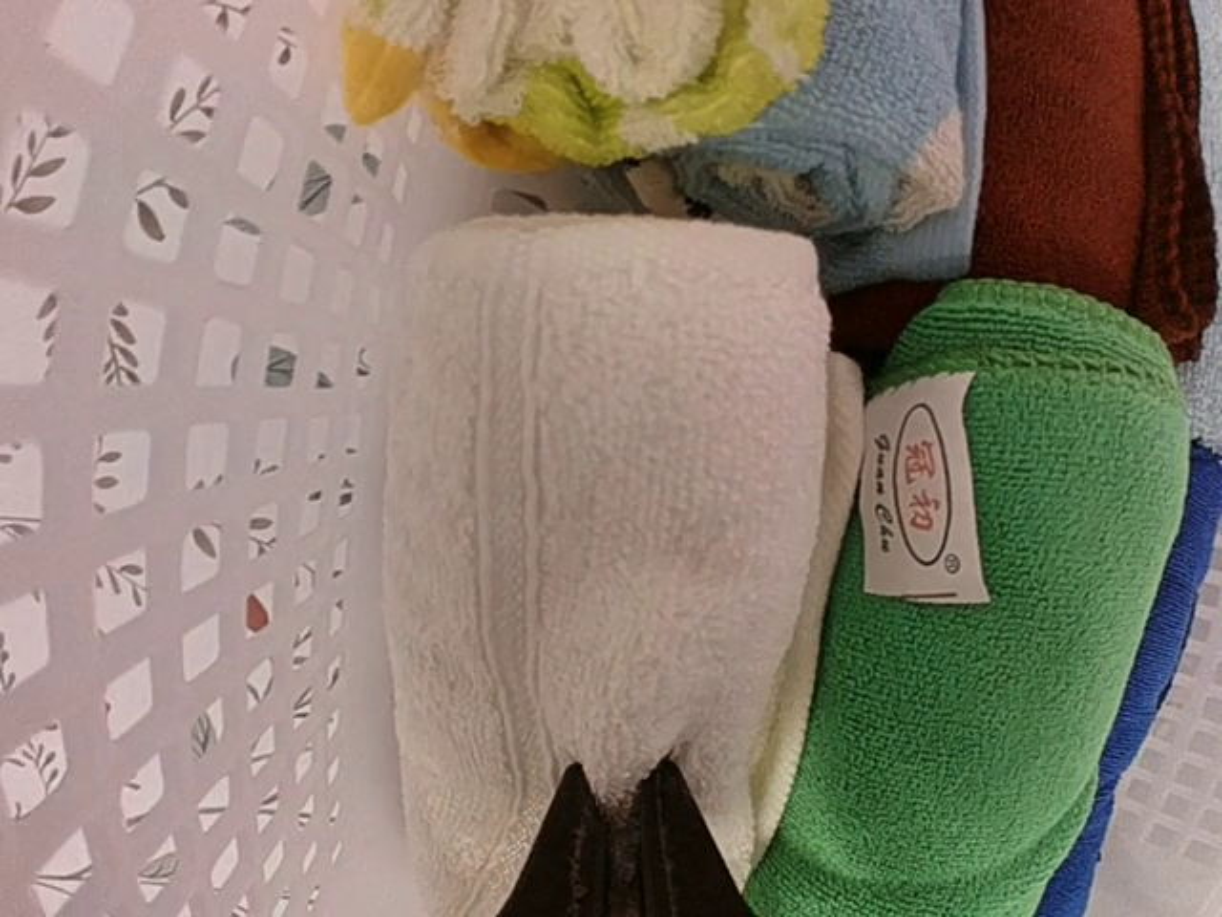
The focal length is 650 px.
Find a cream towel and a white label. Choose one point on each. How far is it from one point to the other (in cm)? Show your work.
Cream towel: pixel (608, 390), depth ≈ 7.9 cm
White label: pixel (919, 495), depth ≈ 9.1 cm
Difference in the image plane ≈ 4.9 cm
Depth difference = 9.1 − 7.9 = 1.2 cm
Distance = √(difference in the image plane² + depth difference²) = √(4.9² + 1.2²) = 5.0 cm
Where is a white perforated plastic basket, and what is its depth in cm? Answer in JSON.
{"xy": [205, 234], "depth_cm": 4.8}
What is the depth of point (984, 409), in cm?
8.5
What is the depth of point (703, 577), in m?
0.085
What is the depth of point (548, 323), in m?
0.078
